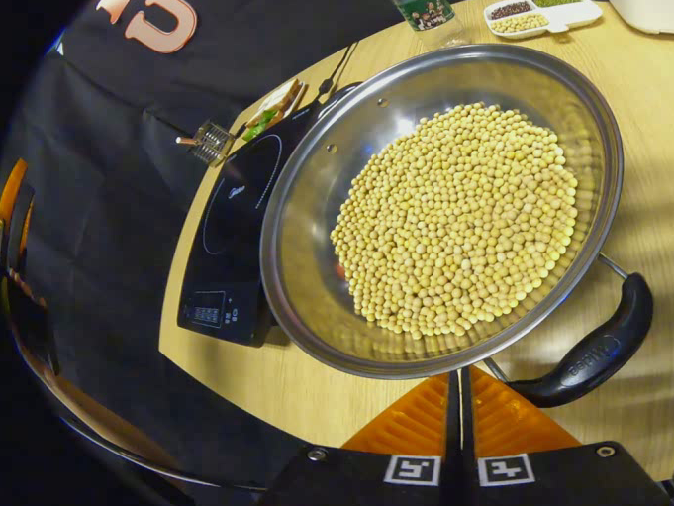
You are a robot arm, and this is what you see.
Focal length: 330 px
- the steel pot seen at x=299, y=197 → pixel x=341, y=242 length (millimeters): 58
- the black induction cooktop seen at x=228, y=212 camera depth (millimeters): 398
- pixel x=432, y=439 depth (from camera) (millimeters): 83
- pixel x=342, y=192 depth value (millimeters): 278
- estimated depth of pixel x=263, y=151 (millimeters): 394
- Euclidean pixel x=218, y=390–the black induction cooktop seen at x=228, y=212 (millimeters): 257
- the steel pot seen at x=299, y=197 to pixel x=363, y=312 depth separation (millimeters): 54
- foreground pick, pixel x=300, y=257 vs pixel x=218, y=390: pixel x=300, y=257
